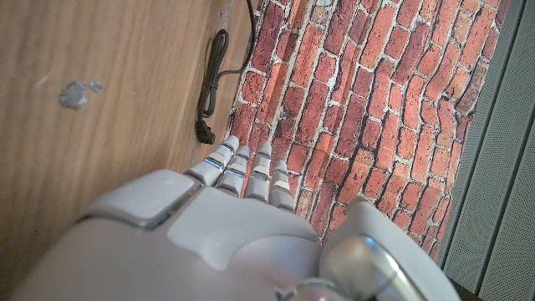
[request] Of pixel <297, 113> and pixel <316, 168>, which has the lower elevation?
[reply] Pixel <297, 113>.
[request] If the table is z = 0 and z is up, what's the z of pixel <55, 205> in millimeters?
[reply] Approximately 0 millimetres.
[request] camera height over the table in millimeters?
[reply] Approximately 94 millimetres.
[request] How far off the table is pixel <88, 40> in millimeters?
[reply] Approximately 0 millimetres.
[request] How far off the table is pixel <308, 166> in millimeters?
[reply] Approximately 290 millimetres.
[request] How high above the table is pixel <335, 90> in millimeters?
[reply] Approximately 304 millimetres.
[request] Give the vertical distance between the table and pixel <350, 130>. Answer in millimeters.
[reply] Approximately 386 millimetres.
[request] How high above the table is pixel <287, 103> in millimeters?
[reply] Approximately 164 millimetres.
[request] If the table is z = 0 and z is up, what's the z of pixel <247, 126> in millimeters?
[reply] Approximately 61 millimetres.
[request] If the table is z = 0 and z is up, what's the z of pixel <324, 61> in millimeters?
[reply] Approximately 245 millimetres.
